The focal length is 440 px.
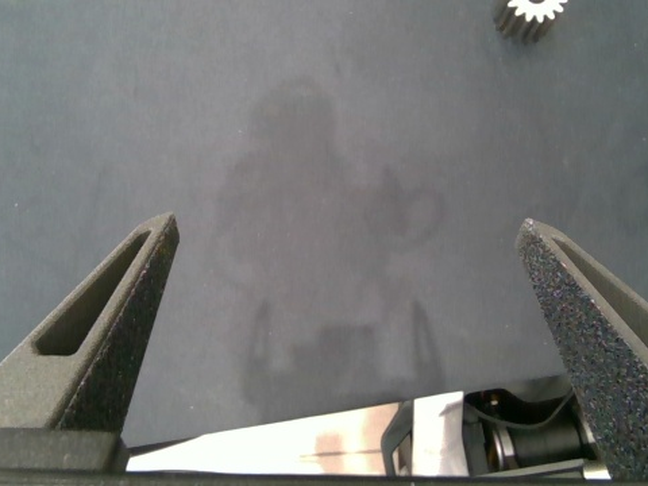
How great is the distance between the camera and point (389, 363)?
0.994ft

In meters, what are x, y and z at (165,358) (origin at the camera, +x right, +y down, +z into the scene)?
(-0.112, 0.082, 0.306)

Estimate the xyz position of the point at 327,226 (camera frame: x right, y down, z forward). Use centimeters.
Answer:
(0.2, -1.2, 31.9)

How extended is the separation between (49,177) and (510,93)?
355 mm

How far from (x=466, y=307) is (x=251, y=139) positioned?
19.8 cm

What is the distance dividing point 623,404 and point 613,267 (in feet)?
0.894

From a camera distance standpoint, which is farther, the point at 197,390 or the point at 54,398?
the point at 197,390

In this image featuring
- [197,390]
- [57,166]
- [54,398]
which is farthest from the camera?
[57,166]

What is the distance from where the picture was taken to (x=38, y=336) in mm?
78

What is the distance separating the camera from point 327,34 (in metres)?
0.341

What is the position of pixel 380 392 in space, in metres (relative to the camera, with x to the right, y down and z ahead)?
(0.038, 0.102, 0.300)

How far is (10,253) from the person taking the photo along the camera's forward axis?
1.040ft

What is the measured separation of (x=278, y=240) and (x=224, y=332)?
2.97 inches

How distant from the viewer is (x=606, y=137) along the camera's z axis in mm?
325

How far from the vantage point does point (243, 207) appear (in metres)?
0.322

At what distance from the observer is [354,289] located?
31.1 cm

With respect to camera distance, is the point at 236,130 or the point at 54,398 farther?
the point at 236,130

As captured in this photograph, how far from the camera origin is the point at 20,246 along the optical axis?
1.042 ft

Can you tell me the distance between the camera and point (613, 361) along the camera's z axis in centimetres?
8.5

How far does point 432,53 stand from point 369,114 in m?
0.070

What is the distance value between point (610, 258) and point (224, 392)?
0.940ft

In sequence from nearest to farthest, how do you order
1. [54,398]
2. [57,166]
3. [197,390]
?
[54,398] → [197,390] → [57,166]

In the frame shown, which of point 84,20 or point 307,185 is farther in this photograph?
point 84,20
